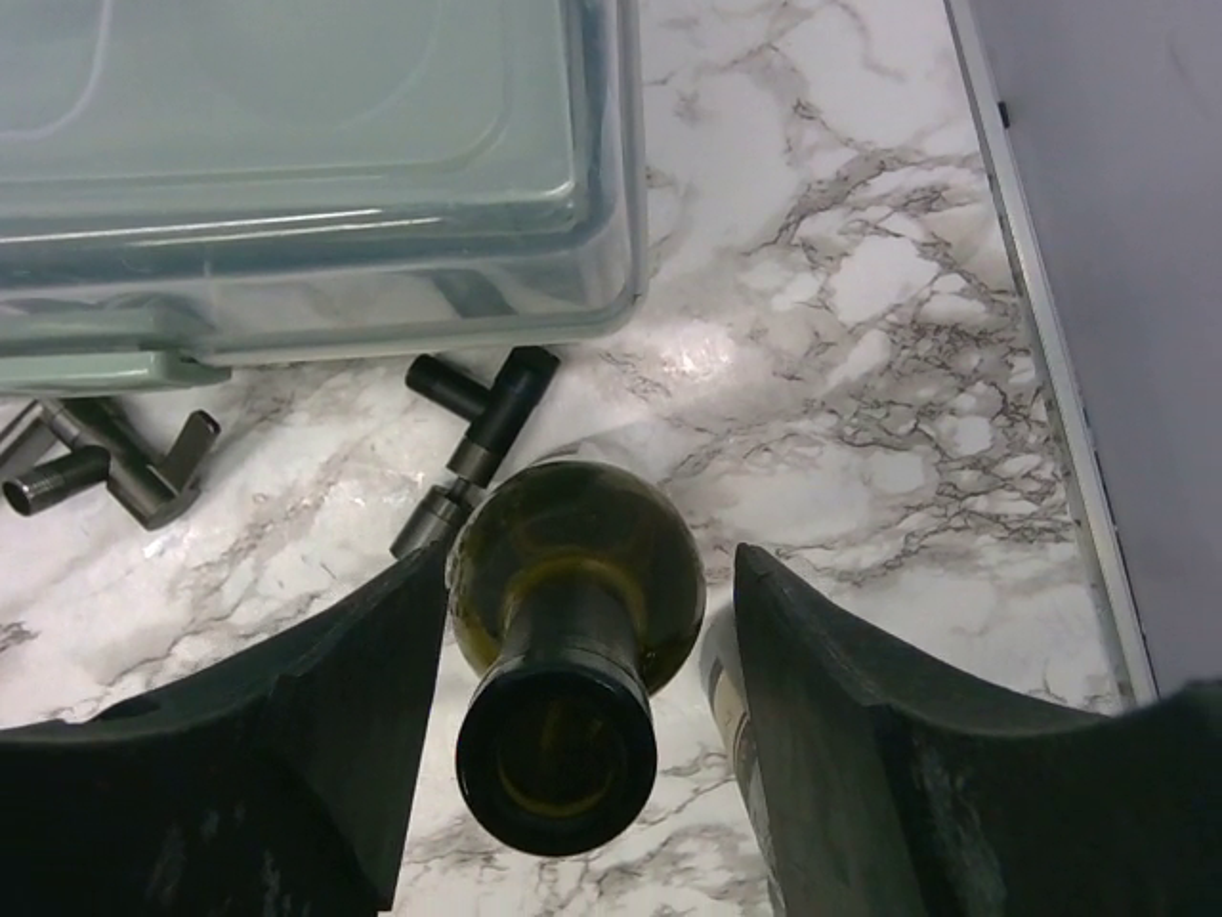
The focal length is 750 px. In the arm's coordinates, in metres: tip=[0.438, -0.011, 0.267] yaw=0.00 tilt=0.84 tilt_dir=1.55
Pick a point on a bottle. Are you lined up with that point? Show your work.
Bottle: at (575, 577)
Spot straight below the gripper: (591, 540)
Gap right in the image ~ -0.003 m
Gap up in the image ~ -0.007 m
Image right, in the arm's axes = (cos(yaw), sin(yaw)) = (cos(0.00), sin(0.00)) = (1.000, 0.000)
Image up, in the arm's axes = (-sin(yaw), cos(yaw)) = (0.000, 1.000)
Move = gap right * image right + gap up * image up = -0.003 * (1.000, 0.000) + (-0.007) * (0.000, 1.000) = (-0.003, -0.007) m
Target = tip + move = (0.438, -0.011) + (-0.003, -0.007) = (0.435, -0.018) m
Distance to move = sqrt((-0.003)**2 + (-0.007)**2) = 0.008 m
Lined up (within 0.02 m)? 0.008 < 0.02, so yes
